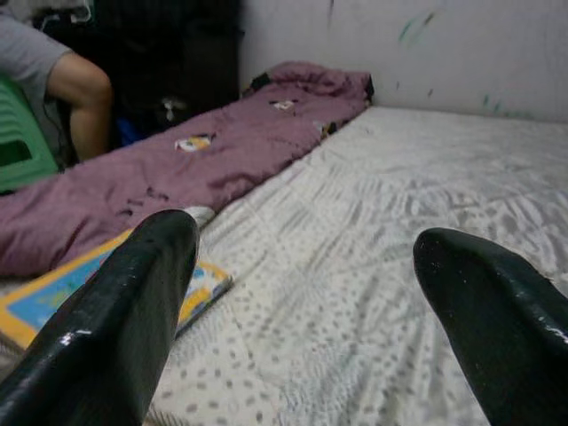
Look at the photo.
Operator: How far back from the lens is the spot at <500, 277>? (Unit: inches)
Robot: 2.7 in
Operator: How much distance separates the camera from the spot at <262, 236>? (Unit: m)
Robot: 0.531 m
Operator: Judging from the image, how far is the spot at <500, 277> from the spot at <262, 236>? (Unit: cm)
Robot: 46.8 cm
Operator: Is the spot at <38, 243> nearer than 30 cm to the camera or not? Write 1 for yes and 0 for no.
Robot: 0
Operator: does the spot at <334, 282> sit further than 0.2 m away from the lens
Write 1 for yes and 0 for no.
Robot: 1
